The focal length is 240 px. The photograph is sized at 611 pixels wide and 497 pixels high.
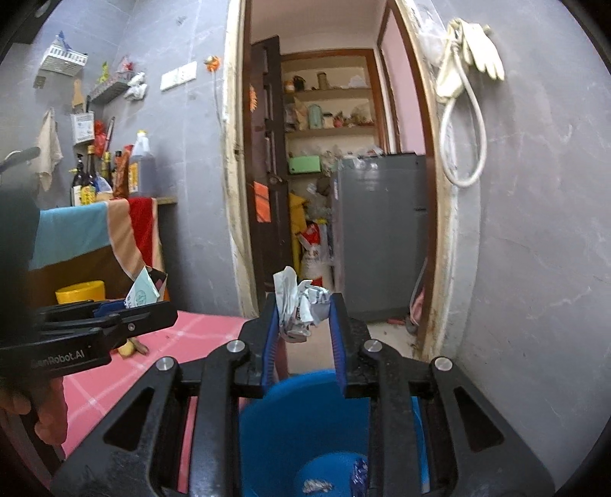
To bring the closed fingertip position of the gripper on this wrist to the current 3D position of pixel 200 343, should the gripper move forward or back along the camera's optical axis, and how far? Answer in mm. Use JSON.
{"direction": "forward", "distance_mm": 168}

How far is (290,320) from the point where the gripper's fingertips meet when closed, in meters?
0.02

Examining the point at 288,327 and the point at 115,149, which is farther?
the point at 115,149

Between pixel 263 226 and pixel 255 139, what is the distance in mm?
593

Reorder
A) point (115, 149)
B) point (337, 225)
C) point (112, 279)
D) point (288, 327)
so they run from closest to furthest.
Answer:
1. point (288, 327)
2. point (112, 279)
3. point (115, 149)
4. point (337, 225)

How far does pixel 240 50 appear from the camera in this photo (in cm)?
63.7

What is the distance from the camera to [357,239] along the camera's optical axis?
1048 mm

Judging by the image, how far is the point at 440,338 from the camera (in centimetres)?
71.2

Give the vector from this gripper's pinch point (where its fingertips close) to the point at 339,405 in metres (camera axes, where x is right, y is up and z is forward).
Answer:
(0.064, -0.238, 0.194)

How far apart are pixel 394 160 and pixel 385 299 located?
66.8 centimetres

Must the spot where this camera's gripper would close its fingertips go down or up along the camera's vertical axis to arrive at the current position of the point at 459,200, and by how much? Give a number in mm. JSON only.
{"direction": "up", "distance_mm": 170}

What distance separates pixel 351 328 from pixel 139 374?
29.9cm

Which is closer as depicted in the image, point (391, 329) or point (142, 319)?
point (142, 319)

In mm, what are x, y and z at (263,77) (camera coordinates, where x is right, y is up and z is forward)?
(-271, 1182, 1365)

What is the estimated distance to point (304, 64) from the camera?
1.68 m

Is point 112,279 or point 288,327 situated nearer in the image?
point 288,327

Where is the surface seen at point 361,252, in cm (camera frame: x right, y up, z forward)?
(27.9, -4.4, 105.8)

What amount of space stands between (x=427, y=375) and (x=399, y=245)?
105.8 centimetres

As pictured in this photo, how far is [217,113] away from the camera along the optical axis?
0.67 metres

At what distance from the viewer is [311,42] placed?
61.16 inches

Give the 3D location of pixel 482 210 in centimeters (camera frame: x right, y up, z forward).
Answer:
(58.1, 10.2, 58.2)

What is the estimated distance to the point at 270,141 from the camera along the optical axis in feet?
4.75

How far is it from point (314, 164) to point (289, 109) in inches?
22.15

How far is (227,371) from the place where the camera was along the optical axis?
0.06m

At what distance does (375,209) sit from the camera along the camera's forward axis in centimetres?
101.6

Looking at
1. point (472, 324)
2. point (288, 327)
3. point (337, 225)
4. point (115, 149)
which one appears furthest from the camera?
point (337, 225)

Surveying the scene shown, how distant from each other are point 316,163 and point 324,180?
234 millimetres
